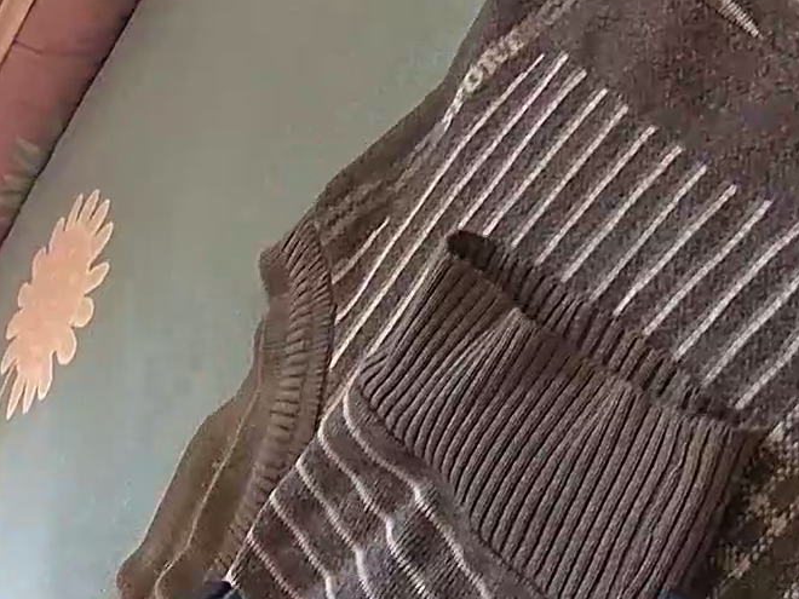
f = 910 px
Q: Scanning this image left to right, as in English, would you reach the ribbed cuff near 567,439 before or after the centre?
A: after
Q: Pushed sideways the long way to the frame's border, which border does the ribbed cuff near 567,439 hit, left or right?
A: left
